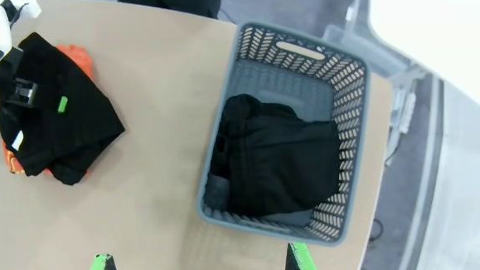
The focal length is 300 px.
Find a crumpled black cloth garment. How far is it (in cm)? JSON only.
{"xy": [281, 159], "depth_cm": 40.7}
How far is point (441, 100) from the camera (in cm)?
148.1
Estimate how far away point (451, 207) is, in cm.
127.1
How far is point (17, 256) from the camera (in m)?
0.498
